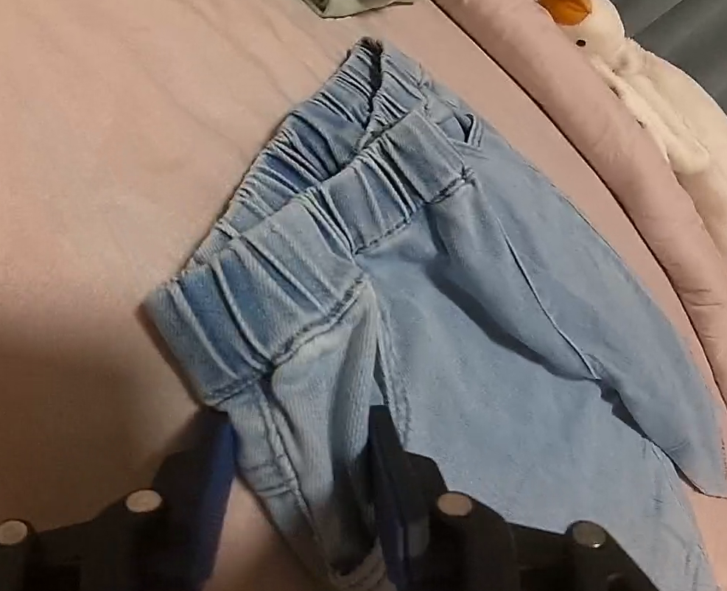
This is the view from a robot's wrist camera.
Question: quick q: the surface at (146, 99) under 7 centimetres from the cam?
Answer: no

Question: Where along the depth axis is the surface at (393, 43), counting from the camera? A rough figure will do.
Answer: I'd say 28 centimetres.

Question: For the surface at (448, 452) and the surface at (32, 396), which is farther from the camera?
Answer: It would be the surface at (448, 452).

Question: The surface at (440, 394) closer than the surface at (300, 282)?
Answer: no

